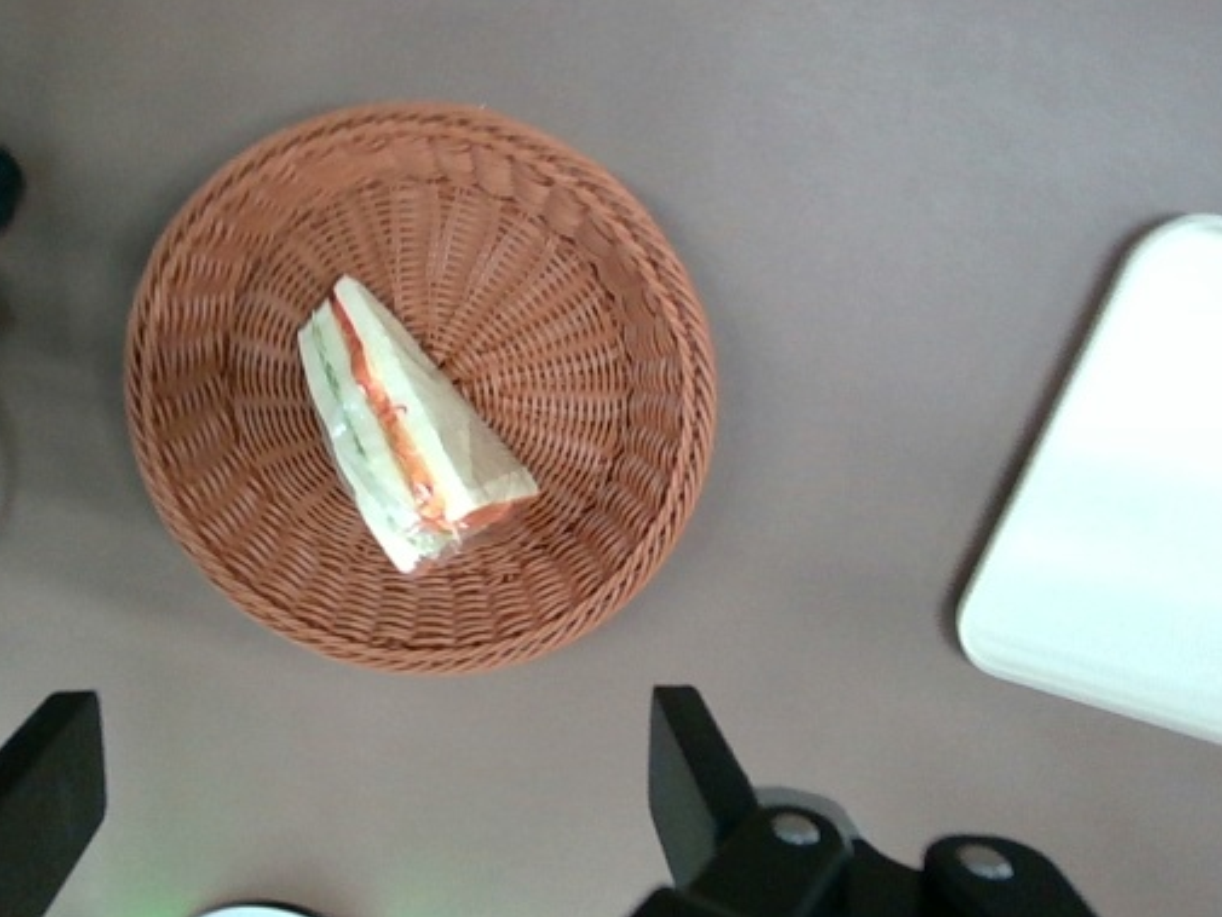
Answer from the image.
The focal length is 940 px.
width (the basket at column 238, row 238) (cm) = 29.2
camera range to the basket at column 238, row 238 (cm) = 46.8
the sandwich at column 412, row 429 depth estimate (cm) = 41.9
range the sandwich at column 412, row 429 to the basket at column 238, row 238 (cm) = 14.0
